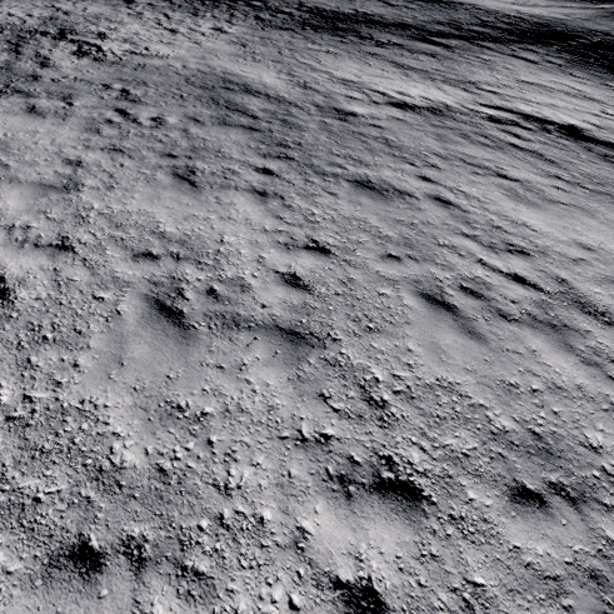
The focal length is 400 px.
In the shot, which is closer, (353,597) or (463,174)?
(353,597)

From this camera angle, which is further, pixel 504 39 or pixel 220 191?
pixel 504 39

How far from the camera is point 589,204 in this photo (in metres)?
10.5

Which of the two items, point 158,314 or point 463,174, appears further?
point 463,174

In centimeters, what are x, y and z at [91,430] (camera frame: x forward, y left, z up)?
(411, 215, -122)

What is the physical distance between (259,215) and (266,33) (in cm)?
2325

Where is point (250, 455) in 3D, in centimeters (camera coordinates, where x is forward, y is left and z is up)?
(414, 56, -147)

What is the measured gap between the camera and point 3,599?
3111mm

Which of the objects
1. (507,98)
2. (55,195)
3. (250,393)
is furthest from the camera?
(507,98)

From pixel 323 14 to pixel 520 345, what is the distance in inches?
1354

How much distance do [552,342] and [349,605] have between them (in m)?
4.65

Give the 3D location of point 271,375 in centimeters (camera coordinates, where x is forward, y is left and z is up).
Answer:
(490, 42, -81)

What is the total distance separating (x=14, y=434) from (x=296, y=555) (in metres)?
2.91

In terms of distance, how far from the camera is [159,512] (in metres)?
3.66

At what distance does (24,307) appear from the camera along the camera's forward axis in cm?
520

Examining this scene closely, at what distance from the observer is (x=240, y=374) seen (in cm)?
485

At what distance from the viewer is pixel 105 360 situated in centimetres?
474

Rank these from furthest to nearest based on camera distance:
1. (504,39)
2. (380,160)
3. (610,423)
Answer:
(504,39), (380,160), (610,423)

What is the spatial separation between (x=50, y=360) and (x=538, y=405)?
5.87 metres

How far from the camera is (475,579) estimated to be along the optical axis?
3.62m

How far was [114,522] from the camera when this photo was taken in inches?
140

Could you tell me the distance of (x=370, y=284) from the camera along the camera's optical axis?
6.48 meters

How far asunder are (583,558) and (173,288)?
18.1 feet
